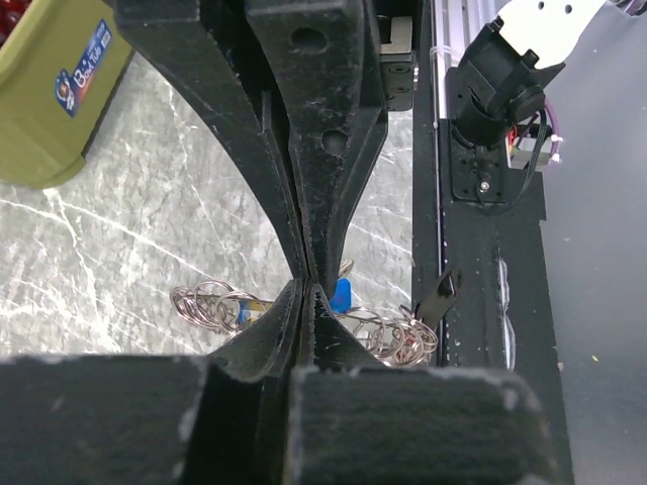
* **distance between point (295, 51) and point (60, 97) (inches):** 17
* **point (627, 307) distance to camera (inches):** 17
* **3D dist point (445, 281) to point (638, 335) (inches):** 8
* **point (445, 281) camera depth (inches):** 17
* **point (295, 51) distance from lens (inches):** 3
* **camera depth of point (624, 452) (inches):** 15
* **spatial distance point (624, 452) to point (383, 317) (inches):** 10
